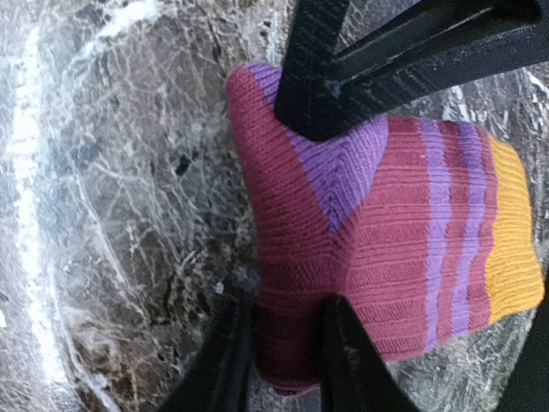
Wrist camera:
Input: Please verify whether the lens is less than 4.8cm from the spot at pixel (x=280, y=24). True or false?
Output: false
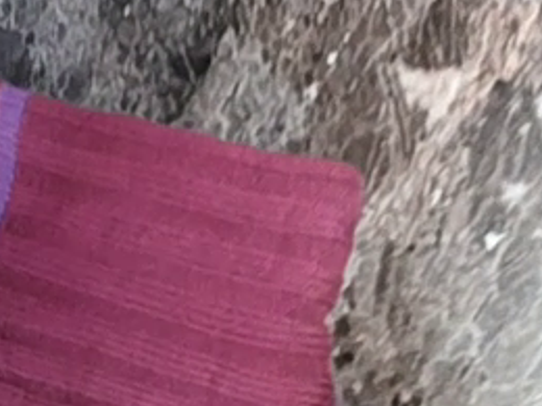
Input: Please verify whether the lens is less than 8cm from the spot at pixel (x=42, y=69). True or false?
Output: false
